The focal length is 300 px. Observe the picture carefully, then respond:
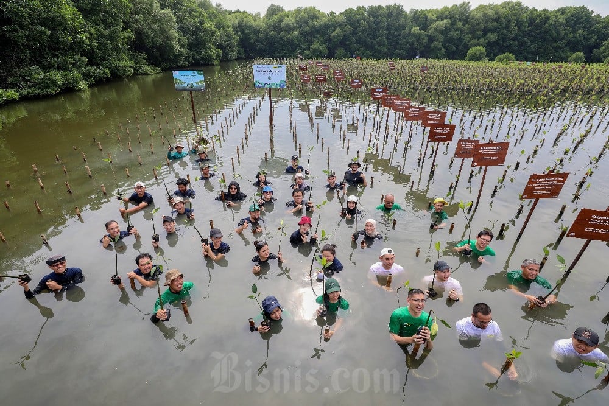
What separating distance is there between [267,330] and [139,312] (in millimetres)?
3419

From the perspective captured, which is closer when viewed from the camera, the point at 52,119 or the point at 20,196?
the point at 20,196

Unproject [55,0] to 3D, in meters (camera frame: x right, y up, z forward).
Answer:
(-22.37, 18.18, 26.84)

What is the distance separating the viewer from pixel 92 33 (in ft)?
108

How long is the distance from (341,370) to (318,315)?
1526 mm

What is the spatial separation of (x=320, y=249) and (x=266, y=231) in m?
2.26

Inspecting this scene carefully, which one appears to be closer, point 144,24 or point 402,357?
point 402,357

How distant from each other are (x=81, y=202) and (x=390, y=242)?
41.2 feet

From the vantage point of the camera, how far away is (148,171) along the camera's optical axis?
15.3 metres

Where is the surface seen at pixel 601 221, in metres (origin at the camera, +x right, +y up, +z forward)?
(7.31, -0.46, 7.34)

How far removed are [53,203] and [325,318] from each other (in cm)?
1221

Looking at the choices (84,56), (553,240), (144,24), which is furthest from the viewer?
(144,24)

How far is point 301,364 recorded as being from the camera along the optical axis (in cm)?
652

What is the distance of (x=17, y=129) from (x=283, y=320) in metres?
24.8

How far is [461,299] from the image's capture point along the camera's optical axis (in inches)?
315

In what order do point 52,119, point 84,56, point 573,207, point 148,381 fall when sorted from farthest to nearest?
point 84,56 > point 52,119 > point 573,207 > point 148,381

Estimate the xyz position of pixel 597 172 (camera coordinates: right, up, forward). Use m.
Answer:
(14.42, 1.50, 14.71)

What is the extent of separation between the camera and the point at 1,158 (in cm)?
1628

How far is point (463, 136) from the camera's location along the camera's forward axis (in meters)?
19.8

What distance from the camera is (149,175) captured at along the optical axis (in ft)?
49.1

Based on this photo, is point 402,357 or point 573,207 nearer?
point 402,357

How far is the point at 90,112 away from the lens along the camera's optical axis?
24969 millimetres

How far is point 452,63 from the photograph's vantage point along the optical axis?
5944 centimetres
